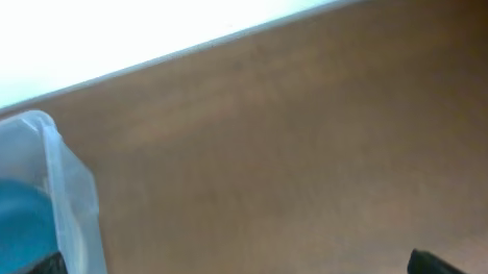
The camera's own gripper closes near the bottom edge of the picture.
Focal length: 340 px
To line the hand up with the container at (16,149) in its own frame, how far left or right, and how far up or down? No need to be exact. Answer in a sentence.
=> It's 0.26 m left and 0.10 m down.
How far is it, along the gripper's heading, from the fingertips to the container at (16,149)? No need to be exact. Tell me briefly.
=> About 0.30 m.
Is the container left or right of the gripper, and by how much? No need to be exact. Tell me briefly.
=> 0.26 m left, more or less.
